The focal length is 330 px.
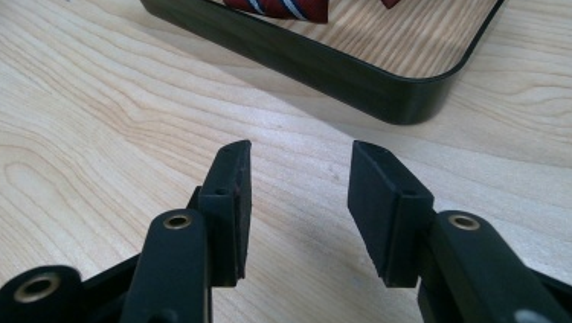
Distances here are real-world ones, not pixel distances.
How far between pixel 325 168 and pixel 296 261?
0.04 meters

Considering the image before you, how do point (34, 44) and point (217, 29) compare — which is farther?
point (34, 44)

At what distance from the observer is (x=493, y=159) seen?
0.438 ft

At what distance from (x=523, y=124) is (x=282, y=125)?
100 mm

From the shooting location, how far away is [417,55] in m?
0.15

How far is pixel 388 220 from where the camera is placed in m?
0.08

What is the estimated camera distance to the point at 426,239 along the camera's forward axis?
0.07 metres

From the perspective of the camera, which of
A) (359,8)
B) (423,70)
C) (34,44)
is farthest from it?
(34,44)

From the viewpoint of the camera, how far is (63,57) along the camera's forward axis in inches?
7.94

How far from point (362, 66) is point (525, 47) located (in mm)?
89

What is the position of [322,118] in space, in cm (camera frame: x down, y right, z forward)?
(-2.0, 1.7, 15.3)

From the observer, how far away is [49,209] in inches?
5.99

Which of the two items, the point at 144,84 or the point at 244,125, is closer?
the point at 244,125

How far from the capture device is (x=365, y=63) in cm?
12.4

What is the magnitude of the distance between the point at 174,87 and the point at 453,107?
137 millimetres

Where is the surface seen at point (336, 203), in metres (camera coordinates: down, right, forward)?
(0.017, 0.020, 0.135)

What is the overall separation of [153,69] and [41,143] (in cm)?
7.1

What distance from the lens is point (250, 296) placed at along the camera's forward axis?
123mm

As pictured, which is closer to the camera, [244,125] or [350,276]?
[350,276]

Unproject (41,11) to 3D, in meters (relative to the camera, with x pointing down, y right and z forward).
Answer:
(-0.109, -0.176, 0.230)

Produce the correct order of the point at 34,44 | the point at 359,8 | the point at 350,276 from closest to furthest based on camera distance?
the point at 350,276 → the point at 359,8 → the point at 34,44

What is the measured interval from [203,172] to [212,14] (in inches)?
3.12

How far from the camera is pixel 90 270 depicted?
5.35 inches
